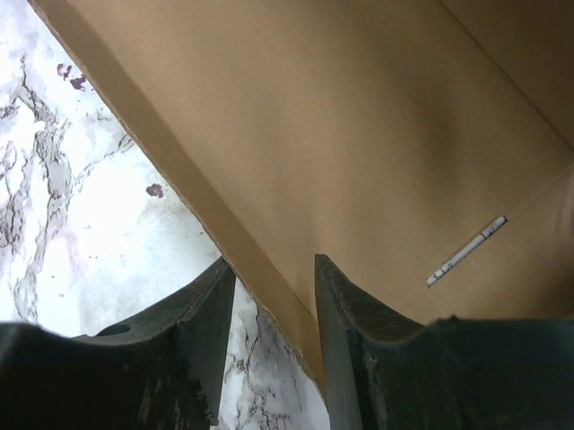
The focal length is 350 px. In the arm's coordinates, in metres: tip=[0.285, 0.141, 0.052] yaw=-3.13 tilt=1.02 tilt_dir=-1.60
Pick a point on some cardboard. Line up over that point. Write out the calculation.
Cardboard: at (355, 132)
Going straight down, the gripper lands at: (275, 265)
Offset right in the picture: about 0.045 m
Offset up in the picture: about 0.071 m
Picture right, in the arm's axes = (cos(yaw), sin(yaw)) = (cos(-3.13), sin(-3.13)) = (-1.000, -0.012)
Picture up, in the arm's axes = (-sin(yaw), cos(yaw)) = (0.012, -1.000)
Move = offset right * picture right + offset up * picture up = 0.045 * (-1.000, -0.012) + 0.071 * (0.012, -1.000) = (-0.044, -0.072) m
Target = tip + move = (0.285, 0.141) + (-0.044, -0.072) = (0.241, 0.069) m
Distance to move = sqrt((-0.044)^2 + (-0.072)^2) = 0.084 m
Lined up to begin with (within 0.02 m)? 0.084 >= 0.02, so no
